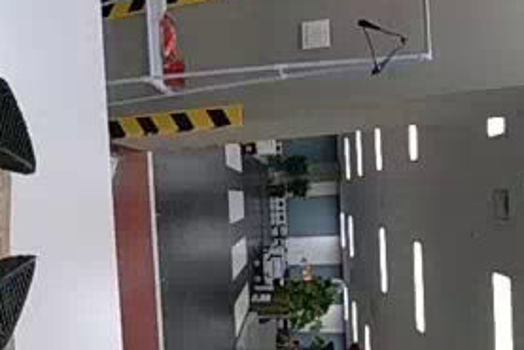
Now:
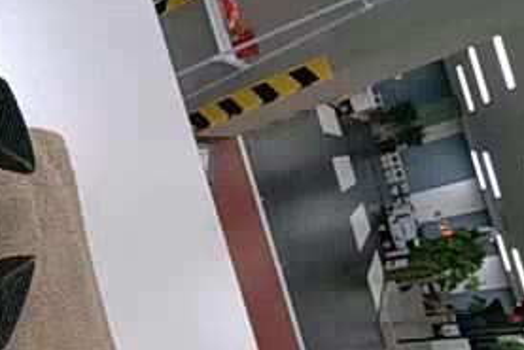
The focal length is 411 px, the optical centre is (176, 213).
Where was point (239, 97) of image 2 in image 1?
[157, 119]
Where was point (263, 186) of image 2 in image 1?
[162, 203]
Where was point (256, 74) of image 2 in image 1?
[178, 103]
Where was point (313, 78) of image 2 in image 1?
[225, 122]
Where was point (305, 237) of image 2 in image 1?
[188, 258]
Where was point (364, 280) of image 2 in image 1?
[230, 307]
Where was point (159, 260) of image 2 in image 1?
[62, 272]
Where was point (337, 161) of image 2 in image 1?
[232, 194]
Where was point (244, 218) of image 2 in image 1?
[137, 230]
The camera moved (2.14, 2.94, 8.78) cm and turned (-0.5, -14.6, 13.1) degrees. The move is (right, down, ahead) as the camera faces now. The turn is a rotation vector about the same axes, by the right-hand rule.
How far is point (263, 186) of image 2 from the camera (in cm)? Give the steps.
Same point in image 1: (162, 203)
Lens distortion: small
With the camera's turn undone = (162, 203) rotated by (0.5, 14.6, -13.1) degrees = (265, 190)
Disparity in y = 190 − 186 = 4 px, too small to triangulate
Depth ≈ 323.5 cm
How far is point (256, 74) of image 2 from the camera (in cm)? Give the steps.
Same point in image 1: (178, 103)
Lens distortion: small
With the camera's turn undone = (178, 103) rotated by (0.5, 14.6, -13.1) degrees = (258, 86)
Disparity in y = 86 − 74 = 12 px
Pixels from centre = 86 − 213 = -127 px
Depth = (focal length × move down − pixels from centre × move ahead) / disparity = (411 × 2.94 − (-127) × 8.78) / 12 = (1208.34 − (-1115.06)) / 12 = 2323.4 / 12 = 193.6 cm
